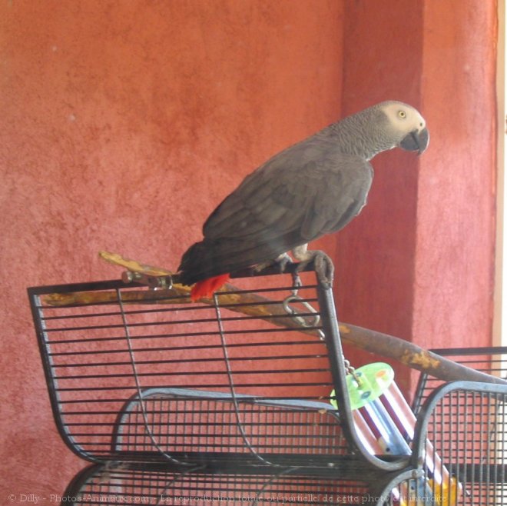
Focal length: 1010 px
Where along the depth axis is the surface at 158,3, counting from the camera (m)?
1.45 m.
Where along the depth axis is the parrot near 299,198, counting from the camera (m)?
0.99 m.
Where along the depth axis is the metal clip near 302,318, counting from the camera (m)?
1.00 m.
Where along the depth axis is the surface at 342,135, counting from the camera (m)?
1.13 m.
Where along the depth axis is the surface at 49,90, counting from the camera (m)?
1.32 m.
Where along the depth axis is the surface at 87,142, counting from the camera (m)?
1.36 m.
